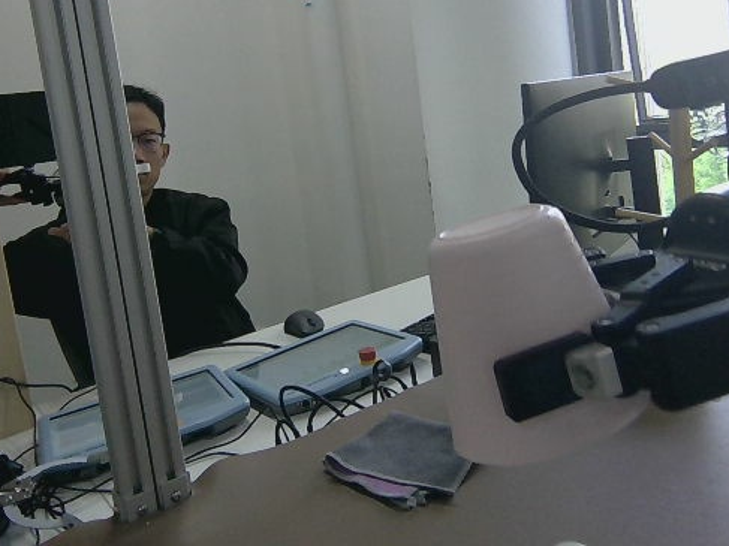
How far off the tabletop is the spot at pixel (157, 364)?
132 mm

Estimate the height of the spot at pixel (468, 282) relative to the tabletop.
268 mm

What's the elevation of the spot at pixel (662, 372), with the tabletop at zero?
239 mm

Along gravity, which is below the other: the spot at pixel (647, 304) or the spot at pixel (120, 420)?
the spot at pixel (120, 420)

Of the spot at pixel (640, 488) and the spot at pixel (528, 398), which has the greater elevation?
the spot at pixel (528, 398)

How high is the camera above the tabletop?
345 mm

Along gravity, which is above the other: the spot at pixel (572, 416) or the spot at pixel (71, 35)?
the spot at pixel (71, 35)

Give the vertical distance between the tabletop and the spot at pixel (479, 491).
0 mm

